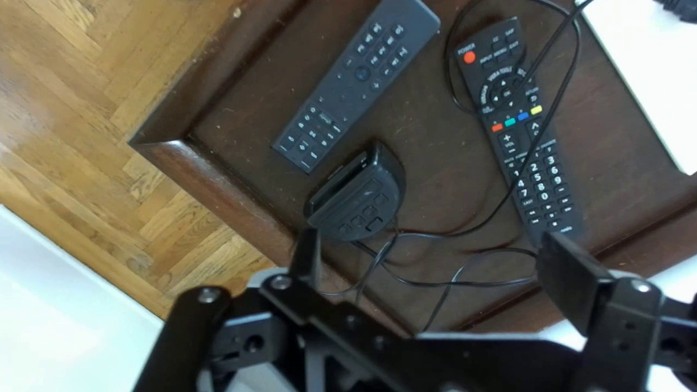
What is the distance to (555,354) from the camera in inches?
3.53

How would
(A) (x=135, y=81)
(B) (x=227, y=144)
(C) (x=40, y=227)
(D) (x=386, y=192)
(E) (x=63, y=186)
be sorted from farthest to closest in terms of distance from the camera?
(C) (x=40, y=227), (E) (x=63, y=186), (A) (x=135, y=81), (B) (x=227, y=144), (D) (x=386, y=192)

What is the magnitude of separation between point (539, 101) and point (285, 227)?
0.26m

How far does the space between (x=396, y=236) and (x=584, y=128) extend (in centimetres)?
19.8

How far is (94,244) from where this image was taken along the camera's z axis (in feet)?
4.55

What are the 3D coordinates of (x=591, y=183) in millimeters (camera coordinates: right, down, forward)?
(228, -12, 379)

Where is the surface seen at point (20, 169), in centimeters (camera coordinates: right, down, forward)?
(-102.1, -8.2, 126.9)

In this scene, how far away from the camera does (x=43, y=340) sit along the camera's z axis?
3.968ft

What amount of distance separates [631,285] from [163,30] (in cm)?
112.7

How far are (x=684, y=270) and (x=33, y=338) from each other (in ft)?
5.01

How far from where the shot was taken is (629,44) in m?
0.31

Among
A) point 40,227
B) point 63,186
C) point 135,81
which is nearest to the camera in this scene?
point 135,81

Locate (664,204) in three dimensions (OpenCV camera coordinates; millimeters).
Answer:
(300, 8, 383)

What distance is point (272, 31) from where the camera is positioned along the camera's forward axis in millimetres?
329

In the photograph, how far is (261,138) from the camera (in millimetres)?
383

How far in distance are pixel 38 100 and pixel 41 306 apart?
0.63 meters

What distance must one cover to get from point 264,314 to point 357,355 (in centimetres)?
3.8

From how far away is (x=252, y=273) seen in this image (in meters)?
1.40

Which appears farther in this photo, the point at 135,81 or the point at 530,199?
the point at 135,81

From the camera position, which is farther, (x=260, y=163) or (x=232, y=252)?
(x=232, y=252)

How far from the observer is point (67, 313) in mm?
1303

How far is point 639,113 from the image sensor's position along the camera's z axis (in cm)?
34.3
